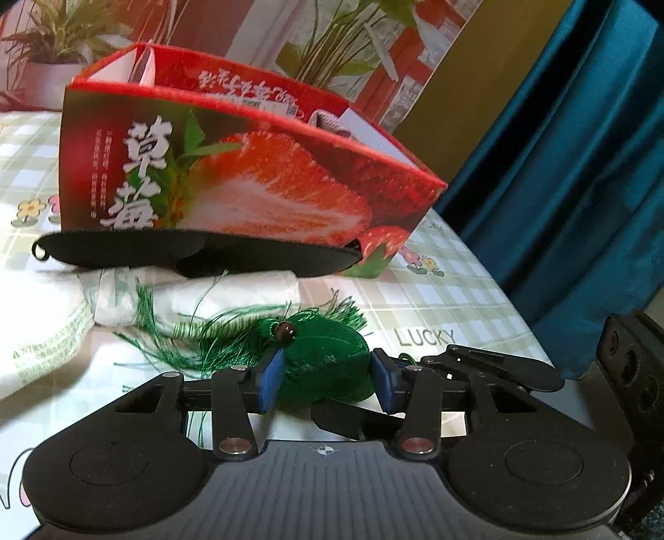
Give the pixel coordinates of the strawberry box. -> x=249, y=183
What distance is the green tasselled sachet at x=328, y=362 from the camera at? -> 146 mm
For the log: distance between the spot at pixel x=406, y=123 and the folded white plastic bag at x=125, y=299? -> 674 mm
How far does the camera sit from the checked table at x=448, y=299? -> 380 mm
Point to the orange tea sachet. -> I can't spot any orange tea sachet.
